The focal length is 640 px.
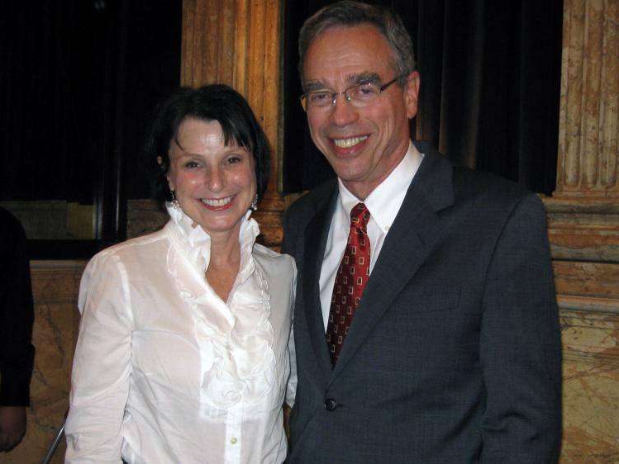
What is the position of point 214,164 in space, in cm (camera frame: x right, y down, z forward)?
(-25, -18, 168)

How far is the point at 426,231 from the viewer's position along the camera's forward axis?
58.3 inches

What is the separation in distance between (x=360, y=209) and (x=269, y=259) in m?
0.35

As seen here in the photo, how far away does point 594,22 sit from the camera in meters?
2.61

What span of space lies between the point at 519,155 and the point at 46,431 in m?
3.27

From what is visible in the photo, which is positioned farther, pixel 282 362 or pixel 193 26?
pixel 193 26

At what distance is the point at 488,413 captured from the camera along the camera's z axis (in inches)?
53.6

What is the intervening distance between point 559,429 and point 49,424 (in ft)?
11.6

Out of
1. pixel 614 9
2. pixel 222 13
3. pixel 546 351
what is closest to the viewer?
pixel 546 351

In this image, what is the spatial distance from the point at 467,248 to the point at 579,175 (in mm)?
1508

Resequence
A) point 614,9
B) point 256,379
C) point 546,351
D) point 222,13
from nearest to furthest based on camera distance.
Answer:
point 546,351 → point 256,379 → point 614,9 → point 222,13

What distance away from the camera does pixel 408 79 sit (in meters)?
1.71

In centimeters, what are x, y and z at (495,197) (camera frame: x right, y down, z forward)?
(42, -8, 144)

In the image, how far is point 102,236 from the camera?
4741 millimetres

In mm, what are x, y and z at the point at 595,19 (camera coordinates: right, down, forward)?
(1167, -868, 2608)

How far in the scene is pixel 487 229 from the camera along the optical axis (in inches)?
55.1

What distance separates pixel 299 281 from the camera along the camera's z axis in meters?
1.78

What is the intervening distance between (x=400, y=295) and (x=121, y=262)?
67 centimetres

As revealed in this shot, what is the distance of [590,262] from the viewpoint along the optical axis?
265cm

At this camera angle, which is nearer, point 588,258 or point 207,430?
point 207,430

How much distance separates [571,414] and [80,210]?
3.63 m

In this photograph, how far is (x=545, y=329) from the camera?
1.34 meters

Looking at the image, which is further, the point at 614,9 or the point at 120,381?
the point at 614,9
